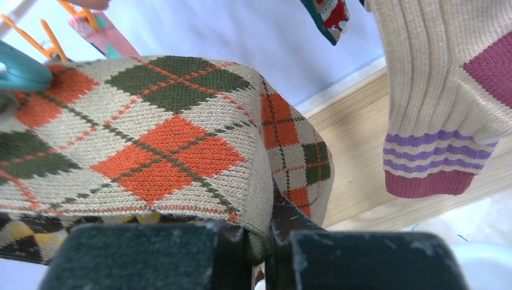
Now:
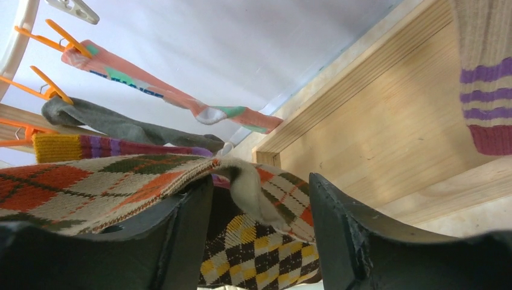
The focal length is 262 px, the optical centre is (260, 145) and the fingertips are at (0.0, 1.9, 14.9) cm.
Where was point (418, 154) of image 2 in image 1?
[349, 193]
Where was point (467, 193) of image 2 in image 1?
[384, 220]
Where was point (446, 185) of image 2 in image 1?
[371, 212]
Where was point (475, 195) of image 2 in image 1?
[389, 223]
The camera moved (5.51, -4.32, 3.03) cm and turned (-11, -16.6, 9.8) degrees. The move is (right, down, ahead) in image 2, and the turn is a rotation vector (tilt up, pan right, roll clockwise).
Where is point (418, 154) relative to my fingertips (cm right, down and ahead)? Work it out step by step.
Same point in image 1: (349, 193)
Lens distortion: small
Corrected for the turn = (349, 193) rotated by (11, 16.6, -9.8) degrees = (448, 120)
Disparity in y = 120 − 154 = -34 px
Pixels from centre = 120 − 145 = -25 px
Depth = (focal length × move down − pixels from centre × move ahead) / disparity = (262 × (-4.32) − (-25) × 3.03) / (-34) = (-1131.84 − (-75.75)) / (-34) = -1056.09 / (-34) = 31.1 cm
Right of the camera ≈ 19.0 cm
Down from the camera ≈ 1.1 cm
Offset = (right, down, depth) − fingertips = (19.0, 1.1, 31.1) − (0.0, 1.9, 14.9) = (19.0, -0.8, 16.2) cm
Between the fingers? no
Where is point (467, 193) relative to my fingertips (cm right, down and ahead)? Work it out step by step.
Same point in image 1: (384, 220)
Lens distortion: small
Corrected for the turn = (384, 220) rotated by (11, 16.6, -9.8) degrees = (498, 145)
Disparity in y = 145 − 193 = -48 px
Pixels from centre = 145 − 145 = 0 px
Depth = (focal length × move down − pixels from centre × move ahead) / disparity = (262 × (-4.32) − 0 × 3.03) / (-48) = (-1131.84 − 0) / (-48) = -1131.84 / (-48) = 23.6 cm
Right of the camera ≈ 19.0 cm
Down from the camera ≈ 4.4 cm
Offset = (right, down, depth) − fingertips = (19.0, 4.4, 23.6) − (0.0, 1.9, 14.9) = (19.0, 2.5, 8.7) cm
Between the fingers? no
